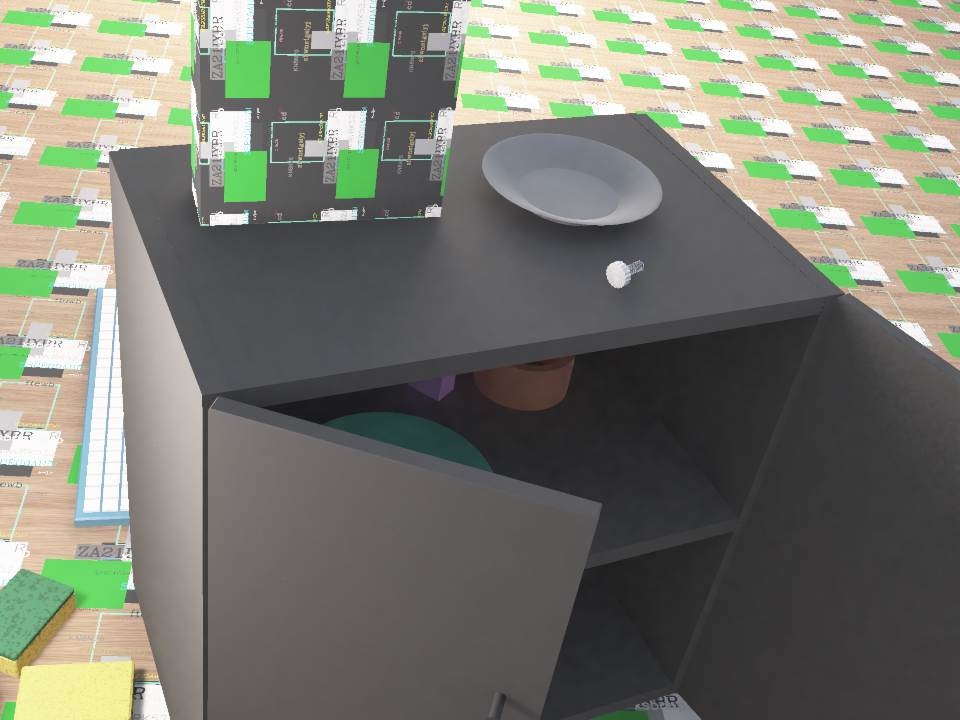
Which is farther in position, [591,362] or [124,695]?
[591,362]

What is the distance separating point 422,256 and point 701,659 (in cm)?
53.8

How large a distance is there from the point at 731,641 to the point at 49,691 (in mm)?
633

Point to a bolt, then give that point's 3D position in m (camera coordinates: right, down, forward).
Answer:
[622,273], at (0.103, -0.063, 0.831)

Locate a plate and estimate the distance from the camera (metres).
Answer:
(572, 179), 0.957 metres

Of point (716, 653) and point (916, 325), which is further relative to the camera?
point (916, 325)

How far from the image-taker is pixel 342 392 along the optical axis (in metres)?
0.729

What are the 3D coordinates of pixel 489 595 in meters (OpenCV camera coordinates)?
(0.006, 0.145, 0.708)

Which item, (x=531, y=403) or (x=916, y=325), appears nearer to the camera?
(x=531, y=403)

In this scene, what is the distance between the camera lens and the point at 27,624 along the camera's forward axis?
3.592 feet

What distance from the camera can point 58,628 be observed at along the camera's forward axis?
3.706 ft

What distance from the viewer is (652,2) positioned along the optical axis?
2812 millimetres

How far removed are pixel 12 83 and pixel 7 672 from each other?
4.154 ft

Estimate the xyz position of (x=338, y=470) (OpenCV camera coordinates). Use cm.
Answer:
(-8.3, 6.5, 67.8)

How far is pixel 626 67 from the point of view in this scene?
2466 millimetres

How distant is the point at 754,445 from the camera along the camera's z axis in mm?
986

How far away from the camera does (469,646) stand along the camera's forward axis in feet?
2.427

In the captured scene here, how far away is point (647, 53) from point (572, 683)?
5.708 ft

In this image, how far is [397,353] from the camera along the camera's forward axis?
0.743m
